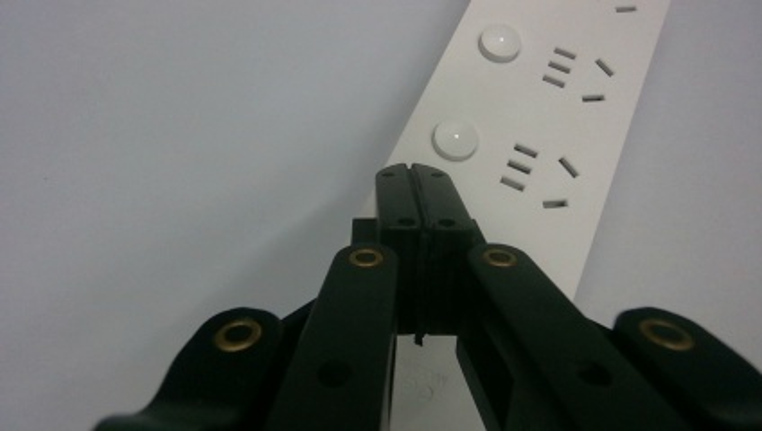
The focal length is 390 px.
How should the round white button at x=455, y=139 be displaced, using the camera's left/right, up/down and forward/back directions, so that it sits where the strip at x=540, y=115 is?
(A) 3 cm to the left, then 1 cm up, then 0 cm forward (B) 3 cm to the right, then 1 cm up, then 0 cm forward
-> B
From this view, does the round white button appear narrower than 3.6 cm?
(A) Yes (B) No
-> A
